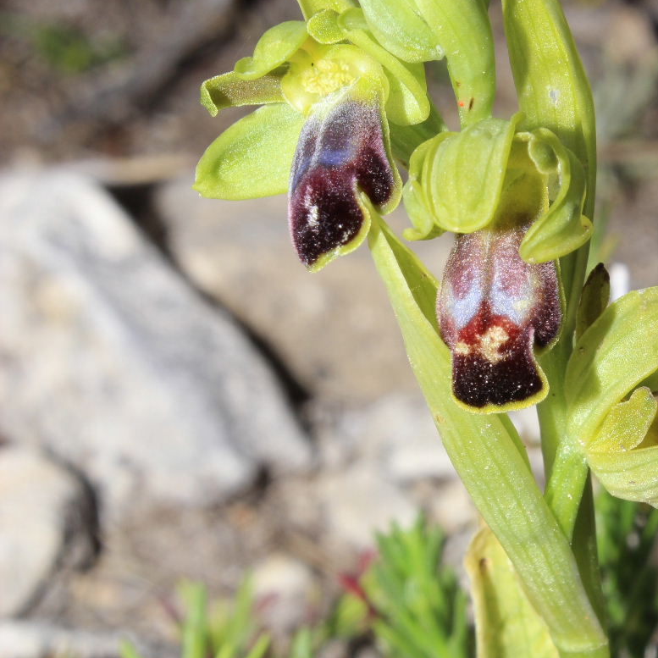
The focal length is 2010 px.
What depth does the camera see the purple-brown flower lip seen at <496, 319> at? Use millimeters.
157 millimeters
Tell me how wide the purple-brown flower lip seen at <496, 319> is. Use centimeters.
1.0 centimeters
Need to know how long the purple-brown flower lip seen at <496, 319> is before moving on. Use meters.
0.014 meters
